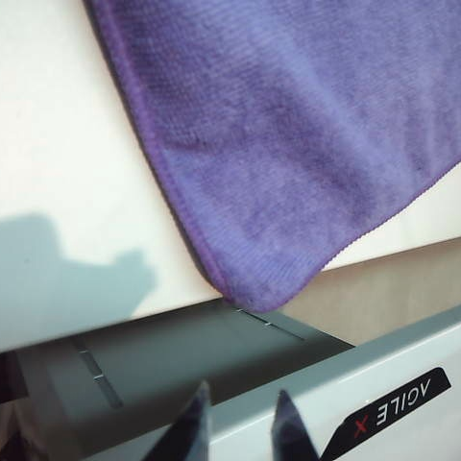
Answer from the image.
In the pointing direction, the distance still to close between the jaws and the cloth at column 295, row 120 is ten centimetres.
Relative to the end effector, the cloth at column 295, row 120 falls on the right.
